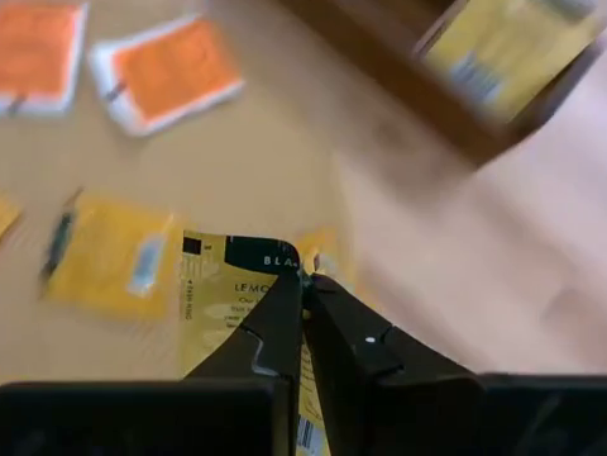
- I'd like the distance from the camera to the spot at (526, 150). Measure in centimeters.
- I'd estimate 30.1 centimetres.
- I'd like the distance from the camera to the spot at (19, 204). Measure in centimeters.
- I'd estimate 23.5 centimetres.
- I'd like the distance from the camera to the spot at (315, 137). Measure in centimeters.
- I'd estimate 27.6 centimetres.
